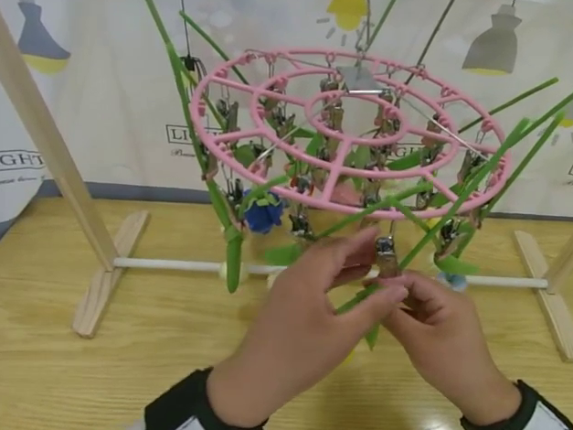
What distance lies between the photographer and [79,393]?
52.2cm

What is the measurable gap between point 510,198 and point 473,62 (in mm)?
254

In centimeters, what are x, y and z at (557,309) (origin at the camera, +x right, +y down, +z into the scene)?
(34.9, 13.5, 56.4)

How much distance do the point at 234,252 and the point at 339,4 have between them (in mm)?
337

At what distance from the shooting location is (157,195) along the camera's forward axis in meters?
0.72

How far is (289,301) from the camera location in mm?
312

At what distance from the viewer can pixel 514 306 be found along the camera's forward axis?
0.59 metres

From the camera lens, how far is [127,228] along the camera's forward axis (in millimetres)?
694

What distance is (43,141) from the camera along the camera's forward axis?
47.0 cm

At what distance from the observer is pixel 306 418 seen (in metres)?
0.49

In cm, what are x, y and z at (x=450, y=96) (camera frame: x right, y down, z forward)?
(17.8, -14.3, 47.8)

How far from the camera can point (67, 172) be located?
50.7 cm

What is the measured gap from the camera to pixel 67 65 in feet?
1.83

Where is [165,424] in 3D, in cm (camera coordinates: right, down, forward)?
(-7.9, 15.3, 31.8)
